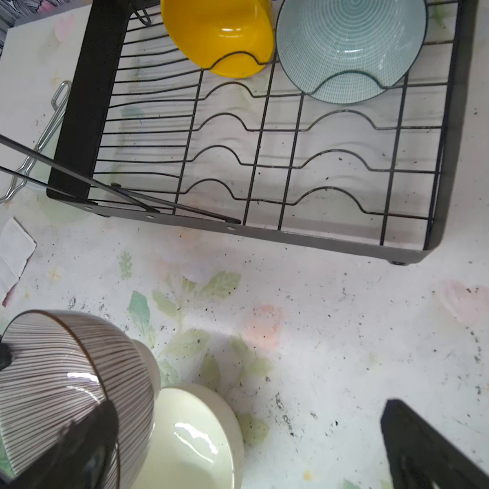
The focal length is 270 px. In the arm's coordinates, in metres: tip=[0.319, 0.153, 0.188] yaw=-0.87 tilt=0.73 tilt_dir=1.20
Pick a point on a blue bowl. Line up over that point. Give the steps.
Blue bowl: at (349, 45)
Spot straight below the gripper: (322, 346)
Gap right in the image ≈ 0.042 m
Gap up in the image ≈ 0.263 m
Image right, in the arm's axes = (cos(yaw), sin(yaw)) = (cos(-0.87), sin(-0.87)) = (0.645, -0.764)
Image up, in the arm's axes = (-sin(yaw), cos(yaw)) = (0.764, 0.645)
Move = gap right × image right + gap up × image up = 0.042 × (0.645, -0.764) + 0.263 × (0.764, 0.645) = (0.228, 0.138) m
Target = tip + move = (0.319, 0.153) + (0.228, 0.138) = (0.547, 0.291) m
Length of the move = √(0.228² + 0.138²) = 0.267 m
Lined up before moving (within 0.02 m)? 0.267 ≥ 0.02, so no
